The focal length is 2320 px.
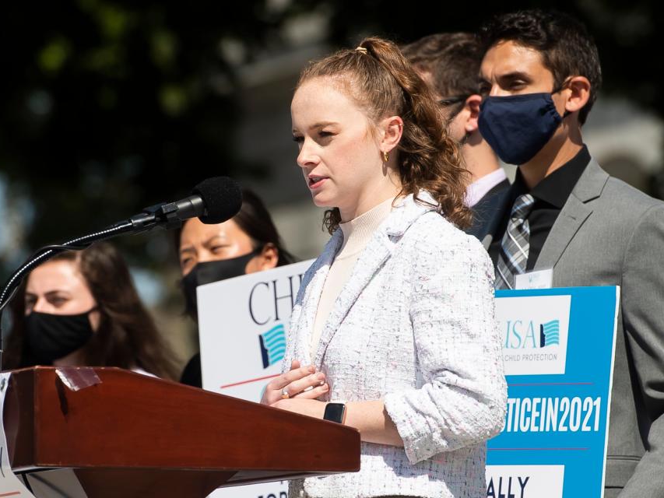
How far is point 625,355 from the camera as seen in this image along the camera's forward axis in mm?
7045

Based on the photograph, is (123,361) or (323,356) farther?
(123,361)

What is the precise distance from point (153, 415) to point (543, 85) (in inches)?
143

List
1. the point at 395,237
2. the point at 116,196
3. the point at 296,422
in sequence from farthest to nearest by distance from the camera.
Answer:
the point at 116,196
the point at 395,237
the point at 296,422

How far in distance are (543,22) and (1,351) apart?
8.99ft

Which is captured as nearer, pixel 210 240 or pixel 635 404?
pixel 635 404

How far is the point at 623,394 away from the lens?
7010 mm

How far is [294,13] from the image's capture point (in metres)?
18.6

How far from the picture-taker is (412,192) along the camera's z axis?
609 centimetres

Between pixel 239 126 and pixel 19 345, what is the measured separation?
33.2ft

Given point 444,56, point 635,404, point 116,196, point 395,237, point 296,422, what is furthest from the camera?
point 116,196

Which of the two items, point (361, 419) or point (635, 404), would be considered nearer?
point (361, 419)

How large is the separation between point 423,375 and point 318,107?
821 mm

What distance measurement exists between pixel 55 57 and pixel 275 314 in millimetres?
9333

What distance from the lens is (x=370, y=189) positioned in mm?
6020

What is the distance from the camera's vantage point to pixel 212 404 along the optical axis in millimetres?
4706

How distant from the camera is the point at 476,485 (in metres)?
5.49

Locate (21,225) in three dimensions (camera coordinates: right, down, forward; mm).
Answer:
(-4018, -307, 30037)

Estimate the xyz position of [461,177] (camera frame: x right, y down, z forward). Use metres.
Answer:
(0.36, -0.20, 6.35)

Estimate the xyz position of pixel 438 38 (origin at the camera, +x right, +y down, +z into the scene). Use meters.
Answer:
(0.44, -0.87, 9.65)

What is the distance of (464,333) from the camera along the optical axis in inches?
210

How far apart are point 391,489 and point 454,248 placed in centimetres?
62

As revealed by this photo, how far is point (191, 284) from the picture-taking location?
10262 millimetres
